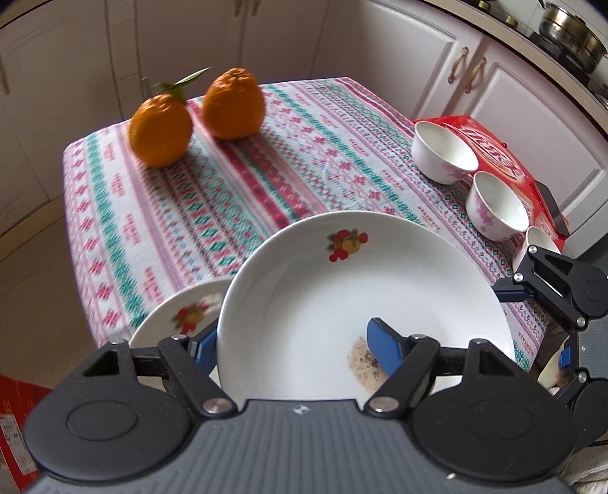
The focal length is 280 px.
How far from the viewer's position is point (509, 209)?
34.6cm

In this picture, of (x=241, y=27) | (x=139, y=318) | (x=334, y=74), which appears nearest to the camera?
(x=139, y=318)

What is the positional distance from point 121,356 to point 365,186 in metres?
0.321

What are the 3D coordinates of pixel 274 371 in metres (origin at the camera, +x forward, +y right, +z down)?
(0.138, -0.014, 0.060)

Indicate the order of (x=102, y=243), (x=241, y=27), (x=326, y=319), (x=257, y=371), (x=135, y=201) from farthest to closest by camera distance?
(x=241, y=27) > (x=135, y=201) > (x=102, y=243) > (x=326, y=319) > (x=257, y=371)

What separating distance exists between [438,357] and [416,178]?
343 mm

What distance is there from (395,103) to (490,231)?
31.14 inches

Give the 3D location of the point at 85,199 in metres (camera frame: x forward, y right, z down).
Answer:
(0.248, -0.244, -0.063)

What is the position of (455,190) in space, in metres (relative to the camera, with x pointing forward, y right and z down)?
(0.381, 0.235, -0.099)

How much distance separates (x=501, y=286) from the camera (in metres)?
0.164

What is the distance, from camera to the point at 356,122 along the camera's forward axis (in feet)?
1.384

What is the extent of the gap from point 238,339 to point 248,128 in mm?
275

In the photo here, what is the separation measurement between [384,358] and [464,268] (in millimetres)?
97

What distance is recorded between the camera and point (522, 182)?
1.675 ft

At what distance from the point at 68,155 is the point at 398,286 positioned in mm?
432

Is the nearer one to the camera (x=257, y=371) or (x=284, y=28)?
(x=257, y=371)

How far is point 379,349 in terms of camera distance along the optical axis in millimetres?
127

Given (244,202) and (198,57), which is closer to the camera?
(244,202)

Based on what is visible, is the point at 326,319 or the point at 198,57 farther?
the point at 198,57

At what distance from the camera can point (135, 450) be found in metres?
0.040

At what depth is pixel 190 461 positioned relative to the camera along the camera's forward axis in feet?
0.134

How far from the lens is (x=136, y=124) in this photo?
0.239 m

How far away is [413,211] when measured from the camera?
1.106 feet
